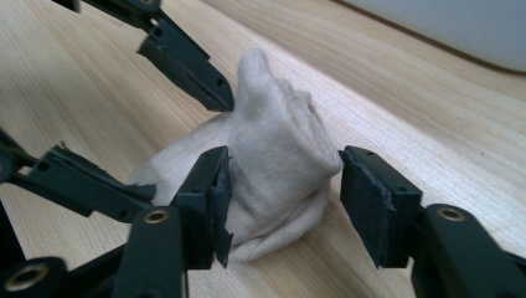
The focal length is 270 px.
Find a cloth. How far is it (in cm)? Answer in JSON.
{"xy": [273, 154], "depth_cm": 7.4}
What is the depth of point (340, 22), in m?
0.16
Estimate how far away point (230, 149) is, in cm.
8.8
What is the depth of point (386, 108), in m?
0.13
